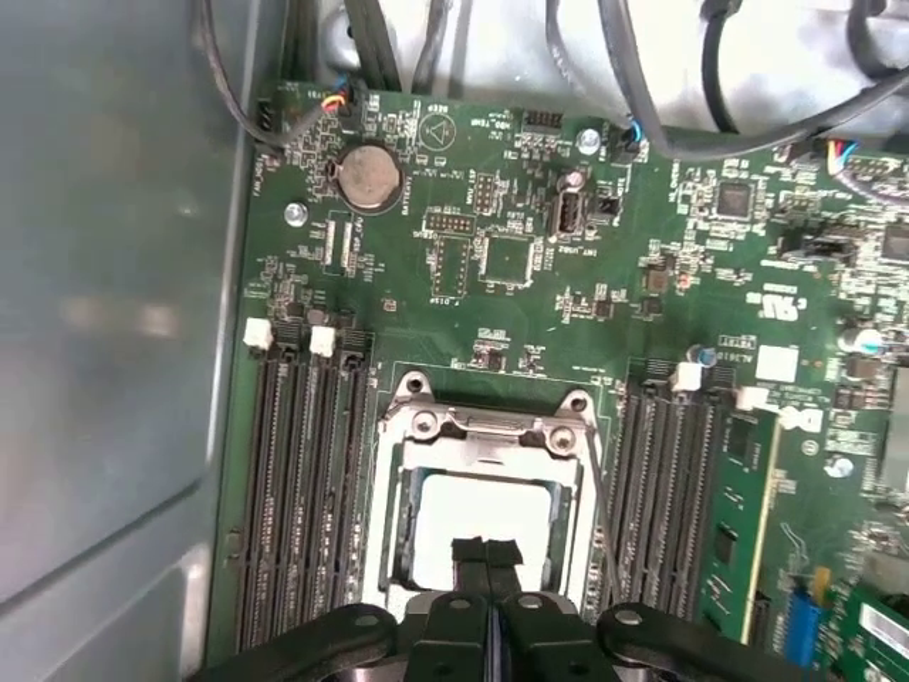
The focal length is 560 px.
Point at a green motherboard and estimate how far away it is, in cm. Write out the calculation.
Pixel: (513, 255)
Endpoints: (233, 377), (895, 380)
Apparent size = √((895 − 233)² + (380 − 377)²) = 662 px
Real size ≈ 23.1 cm
Distance = focal length × real size / apparent size = 560 × 23.1 / 662 = 19.5 cm
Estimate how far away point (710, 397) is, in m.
0.180
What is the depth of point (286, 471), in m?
0.193
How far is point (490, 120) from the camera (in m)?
0.190
